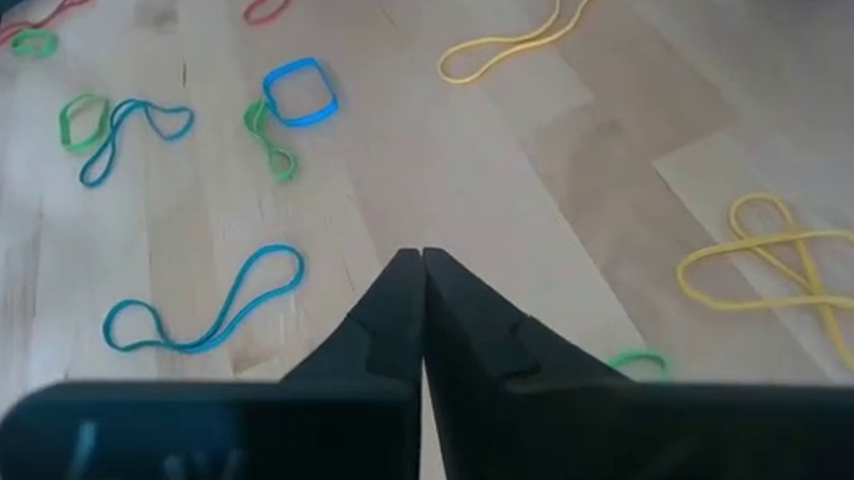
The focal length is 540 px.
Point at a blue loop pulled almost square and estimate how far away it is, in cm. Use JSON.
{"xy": [307, 63], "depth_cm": 38.0}
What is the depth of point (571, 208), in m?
0.258
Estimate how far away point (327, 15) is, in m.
0.400
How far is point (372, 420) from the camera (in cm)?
3.4
